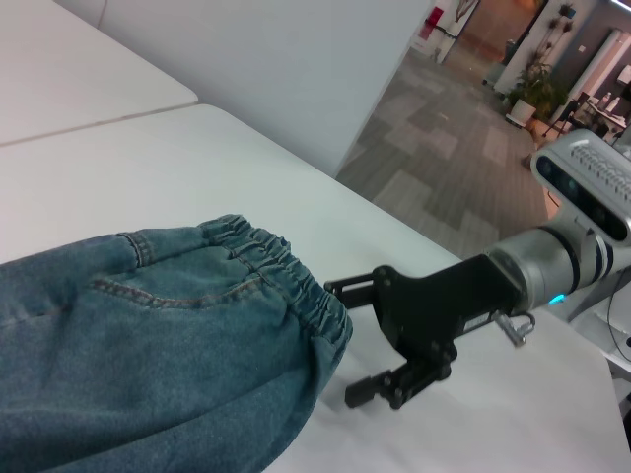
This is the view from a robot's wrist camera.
**Question:** Pixel x=457, y=448 is how far from the camera? No need to be exact. Answer in a sentence.
**Answer:** The photo places pixel x=457, y=448 at a depth of 43 centimetres.

**Question:** The gathered waist at x=286, y=266 is how far from the camera? No need to be exact. Answer in a sentence.
**Answer:** The photo places the gathered waist at x=286, y=266 at a depth of 41 centimetres.

**Question:** Pixel x=228, y=87 is how far from the camera? No need to be exact. Answer in a sentence.
**Answer:** The photo places pixel x=228, y=87 at a depth of 79 centimetres.

**Question:** Pixel x=105, y=127 is how far from the camera? No need to be exact. Answer in a sentence.
**Answer:** The photo places pixel x=105, y=127 at a depth of 59 centimetres.

